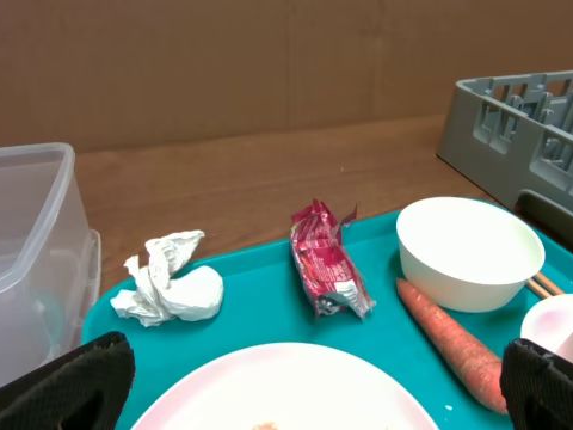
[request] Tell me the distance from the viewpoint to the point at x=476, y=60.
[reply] 65.7 centimeters
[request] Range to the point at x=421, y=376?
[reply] 26.1 centimeters
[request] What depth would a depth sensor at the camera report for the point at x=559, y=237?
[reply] 38.0 centimeters
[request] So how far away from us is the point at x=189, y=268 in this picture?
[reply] 33.8 centimeters
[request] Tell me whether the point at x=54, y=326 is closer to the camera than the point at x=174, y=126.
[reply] Yes
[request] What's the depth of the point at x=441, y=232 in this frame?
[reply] 34.7 centimeters
